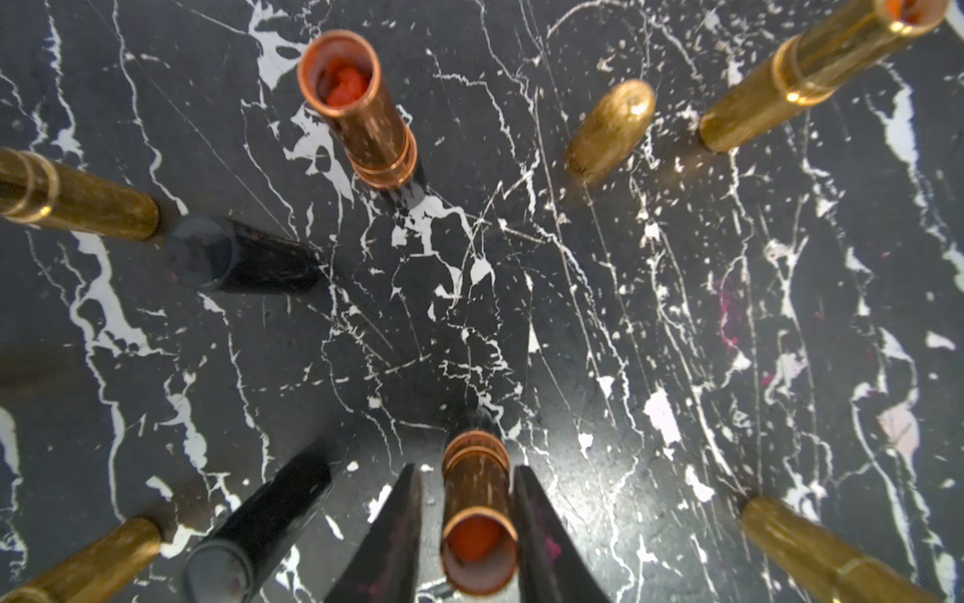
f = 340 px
planar fingertip move to the gold lipstick at (821, 57) ... 9.3 cm right, 10.0 cm up
fingers to the gold lipstick at (821, 57) forward along the tool axis ... 4.4 cm
